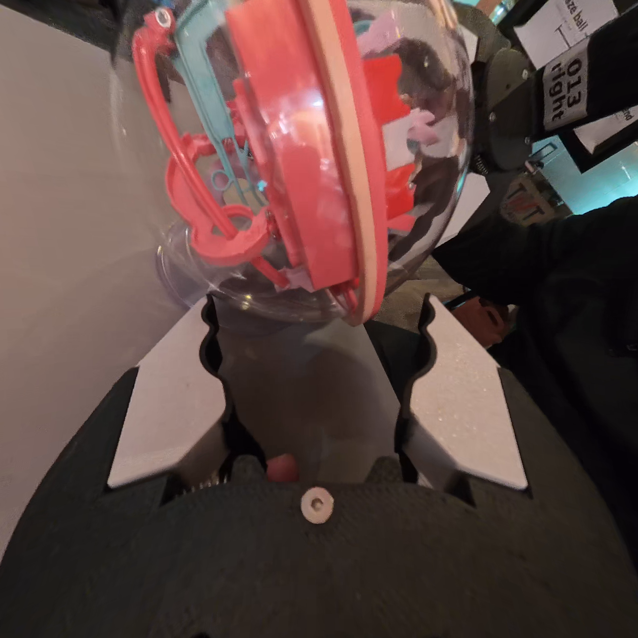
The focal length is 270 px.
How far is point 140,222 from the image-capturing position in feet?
0.579

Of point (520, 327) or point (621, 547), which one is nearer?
point (621, 547)

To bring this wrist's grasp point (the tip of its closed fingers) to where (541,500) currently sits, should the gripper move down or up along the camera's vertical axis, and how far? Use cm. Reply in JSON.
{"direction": "down", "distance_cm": 5.2}

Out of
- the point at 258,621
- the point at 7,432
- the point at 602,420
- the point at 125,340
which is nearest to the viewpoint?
the point at 258,621

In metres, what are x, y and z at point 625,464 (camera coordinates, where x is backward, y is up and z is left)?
(-0.209, -0.113, -0.239)

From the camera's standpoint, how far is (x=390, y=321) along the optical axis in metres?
1.569

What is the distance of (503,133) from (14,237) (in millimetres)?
294

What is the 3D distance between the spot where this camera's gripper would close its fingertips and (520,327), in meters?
0.298

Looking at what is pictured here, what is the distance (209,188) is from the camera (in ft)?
0.287

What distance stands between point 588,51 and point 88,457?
0.956 ft

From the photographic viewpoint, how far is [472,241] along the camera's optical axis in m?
0.329

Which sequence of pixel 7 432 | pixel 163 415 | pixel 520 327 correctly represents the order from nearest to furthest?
pixel 163 415 < pixel 7 432 < pixel 520 327

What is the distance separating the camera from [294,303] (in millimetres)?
121

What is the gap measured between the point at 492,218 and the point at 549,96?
0.482 ft

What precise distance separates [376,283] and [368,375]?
0.518 ft

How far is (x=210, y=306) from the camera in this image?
0.118m

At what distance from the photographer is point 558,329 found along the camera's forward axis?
0.276m

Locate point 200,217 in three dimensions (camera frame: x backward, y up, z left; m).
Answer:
(-0.095, 0.036, 0.042)

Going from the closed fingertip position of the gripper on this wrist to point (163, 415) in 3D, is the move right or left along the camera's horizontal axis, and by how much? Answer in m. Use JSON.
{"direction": "left", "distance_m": 0.040}

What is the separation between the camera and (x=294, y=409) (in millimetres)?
178

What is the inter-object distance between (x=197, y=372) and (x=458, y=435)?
0.243 ft

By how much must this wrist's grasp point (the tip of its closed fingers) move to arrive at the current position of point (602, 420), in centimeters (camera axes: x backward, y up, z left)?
(-7.0, -9.9, -23.5)

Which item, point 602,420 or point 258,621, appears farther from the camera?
point 602,420

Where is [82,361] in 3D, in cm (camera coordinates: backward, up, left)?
(-12.7, -2.0, 11.2)

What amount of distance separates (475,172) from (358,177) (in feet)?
0.592

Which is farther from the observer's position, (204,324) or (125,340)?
(125,340)

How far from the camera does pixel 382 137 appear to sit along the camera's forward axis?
69 millimetres
